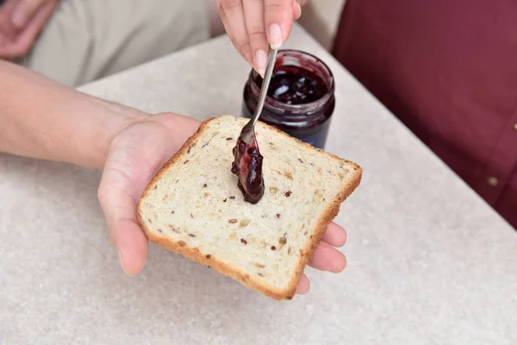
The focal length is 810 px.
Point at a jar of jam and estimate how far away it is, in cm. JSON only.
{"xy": [295, 97], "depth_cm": 60.7}
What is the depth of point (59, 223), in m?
0.619
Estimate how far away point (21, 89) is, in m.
0.635
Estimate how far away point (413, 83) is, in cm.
71.7
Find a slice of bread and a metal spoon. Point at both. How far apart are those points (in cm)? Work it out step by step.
Slice of bread: at (238, 224), depth ~ 55.3 cm
Metal spoon: at (265, 83), depth ~ 53.2 cm
Difference in the image plane ~ 9.6 cm
Depth difference = 55.3 - 53.2 = 2.1 cm
Total distance = sqrt(difference in the image plane**2 + depth difference**2) = sqrt(9.6**2 + 2.1**2) = 9.8 cm
